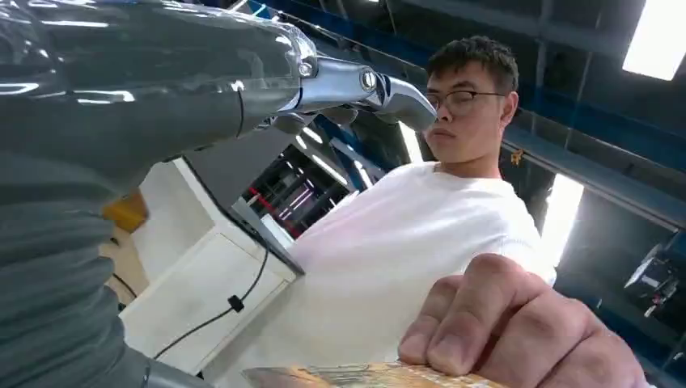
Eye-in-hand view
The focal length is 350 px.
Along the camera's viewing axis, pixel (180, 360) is 54.6 centimeters out.
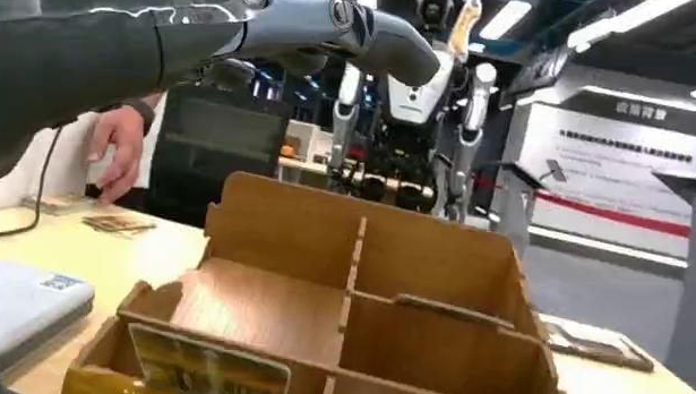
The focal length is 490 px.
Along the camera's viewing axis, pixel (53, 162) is 62.7 centimeters out.
